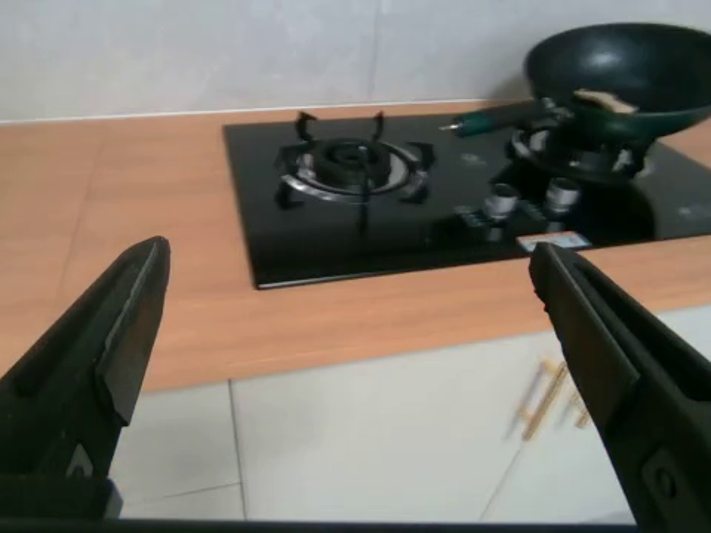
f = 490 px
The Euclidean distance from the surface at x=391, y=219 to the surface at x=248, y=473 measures 0.36 m.
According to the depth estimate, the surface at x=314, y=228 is 0.58 m from the camera.
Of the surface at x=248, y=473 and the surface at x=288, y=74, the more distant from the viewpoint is the surface at x=288, y=74.
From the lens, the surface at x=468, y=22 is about 0.90 m away.
